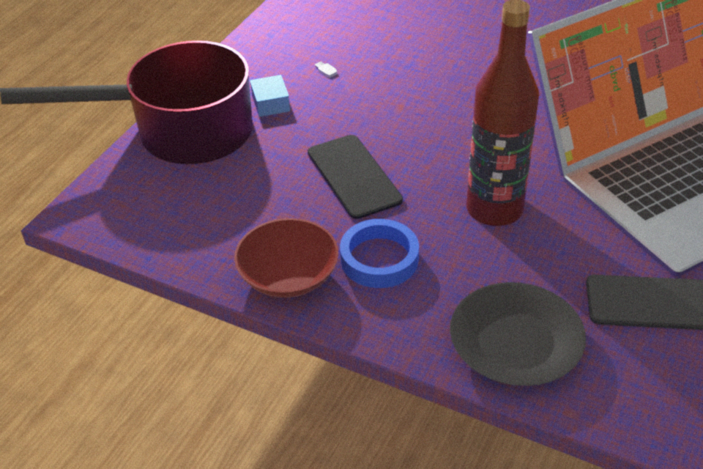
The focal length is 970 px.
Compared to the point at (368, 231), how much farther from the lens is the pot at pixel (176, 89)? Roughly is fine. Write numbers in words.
twenty-two centimetres
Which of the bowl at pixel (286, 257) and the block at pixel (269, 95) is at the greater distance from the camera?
the block
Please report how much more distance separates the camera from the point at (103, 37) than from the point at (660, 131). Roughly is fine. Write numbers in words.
one hundred sixty-five centimetres
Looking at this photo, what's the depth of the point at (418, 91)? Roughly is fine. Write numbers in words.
one hundred forty-eight centimetres
